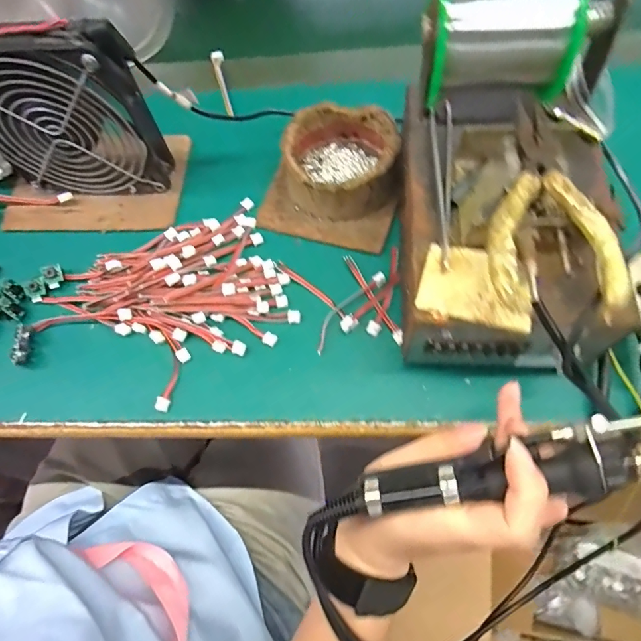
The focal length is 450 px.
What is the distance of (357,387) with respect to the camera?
294 millimetres

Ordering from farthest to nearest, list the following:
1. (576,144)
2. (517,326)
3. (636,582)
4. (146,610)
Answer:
(636,582) > (146,610) > (576,144) > (517,326)

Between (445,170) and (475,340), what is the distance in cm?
9.9

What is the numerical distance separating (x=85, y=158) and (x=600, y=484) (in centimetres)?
38.2

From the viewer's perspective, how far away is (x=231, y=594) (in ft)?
1.215

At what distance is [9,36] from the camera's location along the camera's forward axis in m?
0.268

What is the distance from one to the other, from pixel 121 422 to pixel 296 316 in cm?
13.7

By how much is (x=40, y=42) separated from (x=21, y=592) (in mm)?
320

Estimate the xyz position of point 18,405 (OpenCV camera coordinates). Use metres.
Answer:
(-0.210, 0.060, 0.306)

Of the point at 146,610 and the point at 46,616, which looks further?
the point at 146,610

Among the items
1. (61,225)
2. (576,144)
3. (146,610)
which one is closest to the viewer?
(576,144)

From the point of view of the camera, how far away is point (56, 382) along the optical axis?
0.312 meters

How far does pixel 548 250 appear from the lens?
244 millimetres

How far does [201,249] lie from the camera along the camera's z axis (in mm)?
335

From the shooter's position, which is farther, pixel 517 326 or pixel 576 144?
pixel 576 144

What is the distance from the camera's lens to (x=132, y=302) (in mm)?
318

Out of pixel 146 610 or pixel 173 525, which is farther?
pixel 173 525

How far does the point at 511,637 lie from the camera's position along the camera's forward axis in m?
0.721

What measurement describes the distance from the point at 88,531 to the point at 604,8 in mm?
513

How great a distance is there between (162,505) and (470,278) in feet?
1.140

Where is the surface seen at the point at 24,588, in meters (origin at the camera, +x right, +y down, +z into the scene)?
(-0.175, 0.159, 0.255)

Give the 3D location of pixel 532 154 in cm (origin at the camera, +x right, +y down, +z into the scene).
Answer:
(10.8, -8.4, 23.8)

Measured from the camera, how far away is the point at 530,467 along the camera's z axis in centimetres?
19.6
